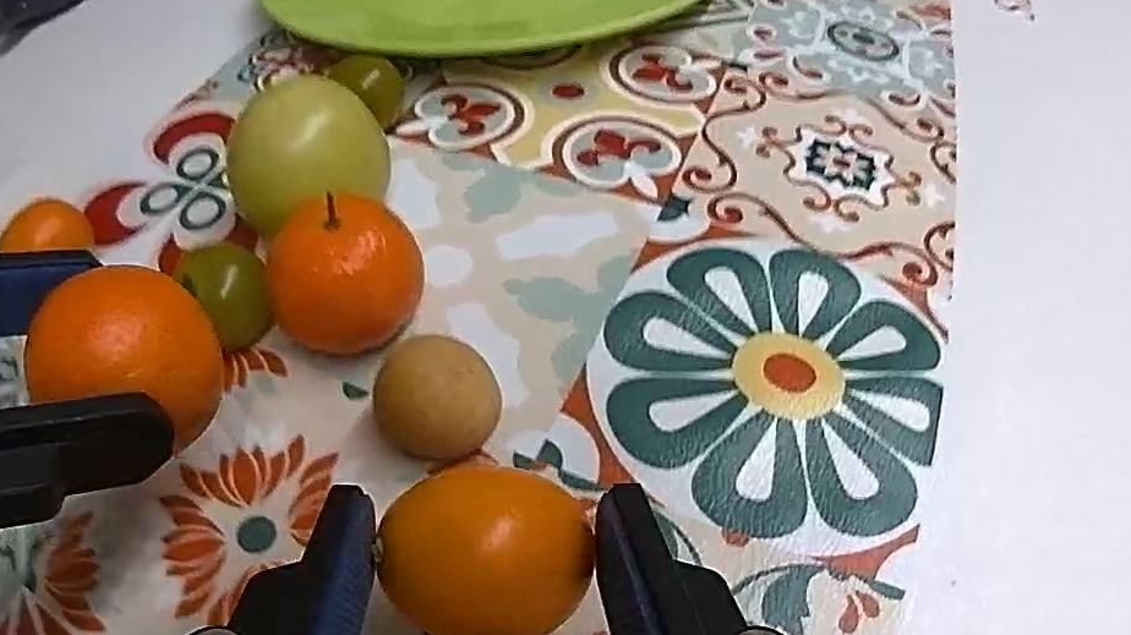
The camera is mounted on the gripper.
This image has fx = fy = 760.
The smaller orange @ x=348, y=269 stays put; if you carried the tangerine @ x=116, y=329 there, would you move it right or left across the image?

right

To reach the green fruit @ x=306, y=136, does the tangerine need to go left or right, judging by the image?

right

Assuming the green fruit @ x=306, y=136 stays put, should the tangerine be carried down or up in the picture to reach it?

up

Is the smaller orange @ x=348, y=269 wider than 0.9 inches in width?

Yes.

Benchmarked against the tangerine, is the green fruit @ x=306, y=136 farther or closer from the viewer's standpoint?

farther

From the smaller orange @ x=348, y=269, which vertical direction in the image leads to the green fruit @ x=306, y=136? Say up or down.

up

